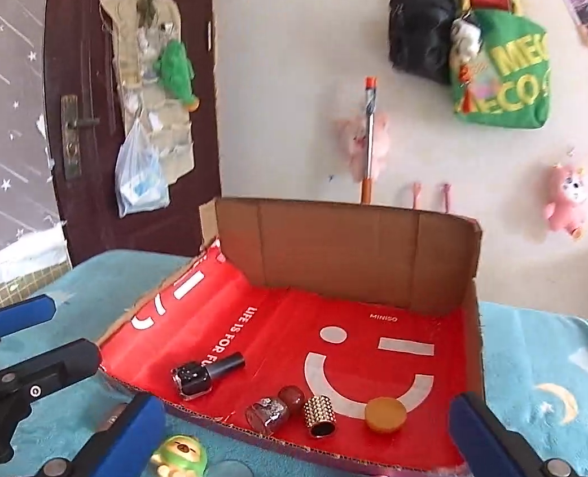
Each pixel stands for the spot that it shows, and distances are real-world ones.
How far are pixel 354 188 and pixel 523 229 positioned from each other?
66.3cm

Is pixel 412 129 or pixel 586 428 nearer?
pixel 586 428

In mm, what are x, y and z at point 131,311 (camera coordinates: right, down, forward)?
(-181, 75, 348)

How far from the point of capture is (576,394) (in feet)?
0.851

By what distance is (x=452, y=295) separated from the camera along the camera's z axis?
0.400m

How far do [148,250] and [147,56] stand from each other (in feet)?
2.361

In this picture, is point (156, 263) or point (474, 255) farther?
point (156, 263)

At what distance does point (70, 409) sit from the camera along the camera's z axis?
0.281 m

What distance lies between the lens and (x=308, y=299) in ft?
1.525

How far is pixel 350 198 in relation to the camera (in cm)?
134.1

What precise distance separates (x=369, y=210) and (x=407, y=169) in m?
0.880

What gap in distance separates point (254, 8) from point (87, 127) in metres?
0.828

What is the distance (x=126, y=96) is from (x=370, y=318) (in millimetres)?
1033

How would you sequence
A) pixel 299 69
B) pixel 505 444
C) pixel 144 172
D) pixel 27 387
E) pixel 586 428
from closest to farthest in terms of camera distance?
pixel 505 444
pixel 27 387
pixel 586 428
pixel 144 172
pixel 299 69

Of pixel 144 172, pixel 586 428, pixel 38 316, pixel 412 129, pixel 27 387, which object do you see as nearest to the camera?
pixel 27 387

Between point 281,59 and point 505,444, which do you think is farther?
point 281,59

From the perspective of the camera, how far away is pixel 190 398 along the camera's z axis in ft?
0.989

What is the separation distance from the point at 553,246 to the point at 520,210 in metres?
0.199

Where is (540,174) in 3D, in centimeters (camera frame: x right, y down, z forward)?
(85.0, -26.3, 97.4)

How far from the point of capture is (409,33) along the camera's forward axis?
865mm

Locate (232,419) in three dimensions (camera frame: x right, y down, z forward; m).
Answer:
(-0.057, 0.162, 0.279)

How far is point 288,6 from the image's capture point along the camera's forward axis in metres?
1.159

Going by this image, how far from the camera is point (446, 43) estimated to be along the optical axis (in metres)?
0.845
